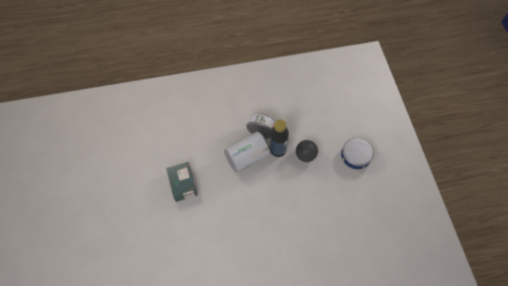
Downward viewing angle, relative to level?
approximately 64°

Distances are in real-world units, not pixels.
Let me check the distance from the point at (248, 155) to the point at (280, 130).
approximately 11.8 centimetres

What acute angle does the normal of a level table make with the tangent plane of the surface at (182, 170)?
approximately 90°

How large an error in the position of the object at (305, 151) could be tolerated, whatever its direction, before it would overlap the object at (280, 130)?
approximately 2.4 centimetres

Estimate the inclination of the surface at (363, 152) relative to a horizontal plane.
approximately 0°

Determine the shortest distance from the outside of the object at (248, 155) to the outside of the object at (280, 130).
approximately 0.8 centimetres

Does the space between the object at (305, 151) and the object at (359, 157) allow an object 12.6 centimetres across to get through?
no

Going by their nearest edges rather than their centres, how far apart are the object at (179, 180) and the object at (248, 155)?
approximately 10.1 centimetres

